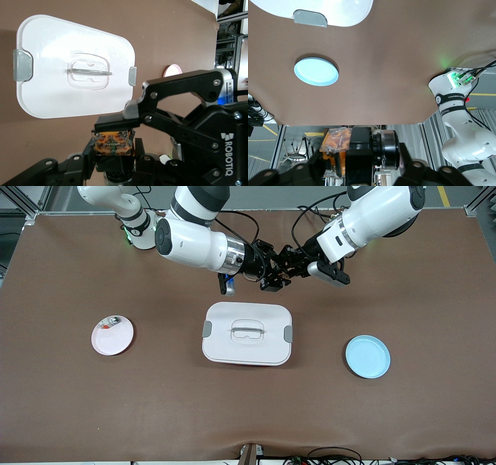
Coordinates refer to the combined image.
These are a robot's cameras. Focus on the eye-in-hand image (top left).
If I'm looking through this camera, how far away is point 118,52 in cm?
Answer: 46.2
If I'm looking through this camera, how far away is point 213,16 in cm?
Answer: 115.7
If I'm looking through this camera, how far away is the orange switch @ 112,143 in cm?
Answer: 12.0
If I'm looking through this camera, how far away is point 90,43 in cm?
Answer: 40.4
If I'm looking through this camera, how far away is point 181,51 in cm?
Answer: 93.5
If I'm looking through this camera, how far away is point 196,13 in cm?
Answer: 99.6
